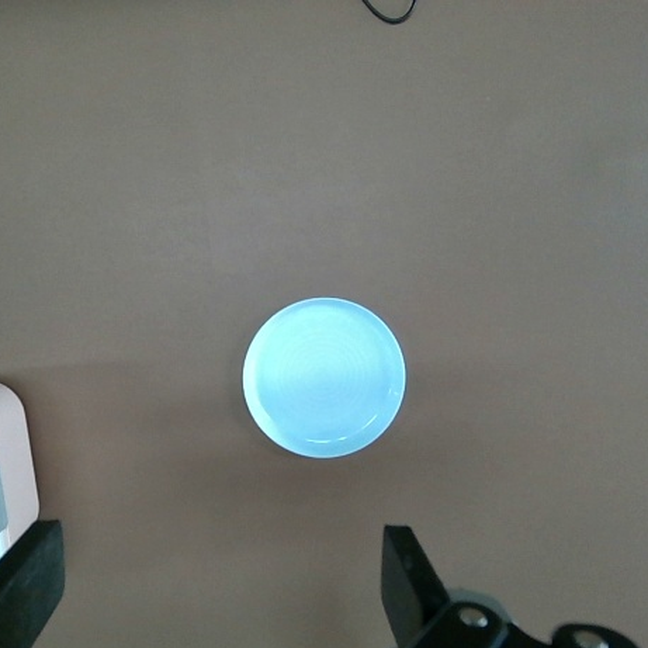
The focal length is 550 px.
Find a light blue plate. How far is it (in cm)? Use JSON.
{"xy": [324, 364], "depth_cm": 62.6}
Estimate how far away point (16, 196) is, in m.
0.61
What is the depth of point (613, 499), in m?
0.64
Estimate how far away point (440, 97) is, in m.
0.60
